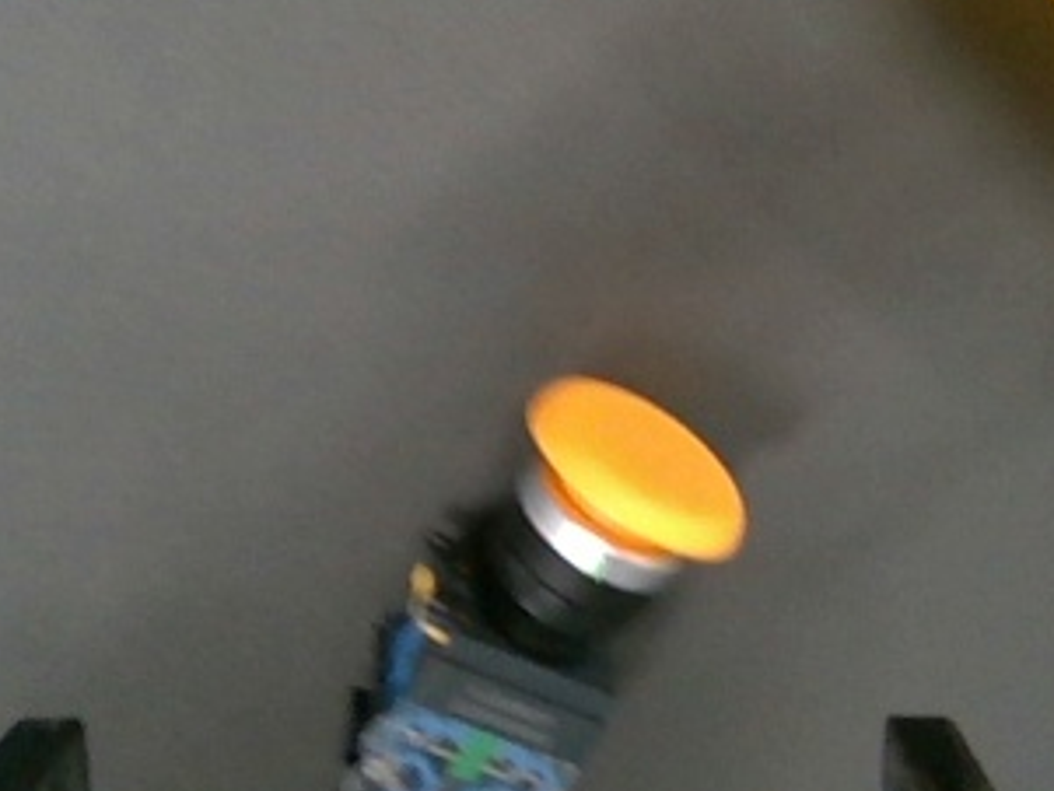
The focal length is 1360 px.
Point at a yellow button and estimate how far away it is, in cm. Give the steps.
Pixel: (635, 474)
Edges: (535, 401), (737, 546)
Apparent span = √((737 - 535)² + (546 - 401)²) = 249 px
Real span ≈ 3.8 cm
Distance = focal length × real span / apparent span = 1360 × 3.8 / 249 = 20.8 cm
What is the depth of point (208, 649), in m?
0.240
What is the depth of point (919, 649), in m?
0.262
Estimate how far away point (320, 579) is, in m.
0.239
